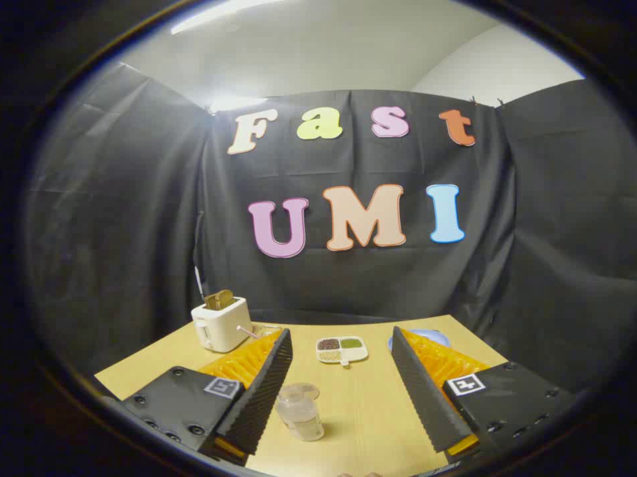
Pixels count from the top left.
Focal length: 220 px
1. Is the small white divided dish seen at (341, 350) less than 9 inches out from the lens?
no
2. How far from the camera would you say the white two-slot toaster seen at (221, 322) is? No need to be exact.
23 inches
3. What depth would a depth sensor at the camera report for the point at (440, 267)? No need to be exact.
33 inches
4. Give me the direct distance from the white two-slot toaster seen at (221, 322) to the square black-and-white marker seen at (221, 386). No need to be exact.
25 inches
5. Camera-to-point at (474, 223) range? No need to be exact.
31 inches
